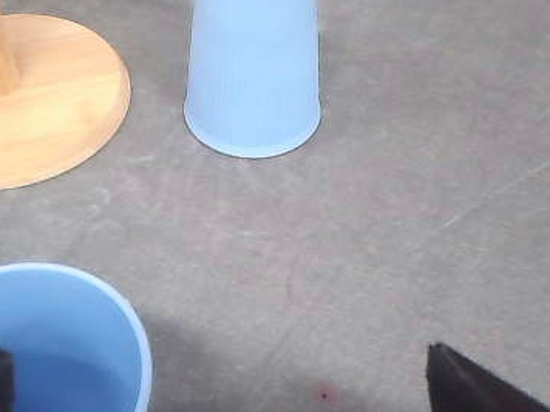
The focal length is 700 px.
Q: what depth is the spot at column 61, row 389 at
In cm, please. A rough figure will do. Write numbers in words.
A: Twenty-seven centimetres
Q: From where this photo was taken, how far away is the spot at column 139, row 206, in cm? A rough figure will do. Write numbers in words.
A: Thirty-eight centimetres
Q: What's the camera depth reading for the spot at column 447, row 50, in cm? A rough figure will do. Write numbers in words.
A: Forty-seven centimetres
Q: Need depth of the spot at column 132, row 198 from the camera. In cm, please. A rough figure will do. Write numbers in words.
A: Thirty-eight centimetres
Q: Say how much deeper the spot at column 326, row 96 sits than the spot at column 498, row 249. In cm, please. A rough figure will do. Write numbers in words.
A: Seven centimetres
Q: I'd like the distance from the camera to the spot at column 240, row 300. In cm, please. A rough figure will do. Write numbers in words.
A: Thirty-four centimetres
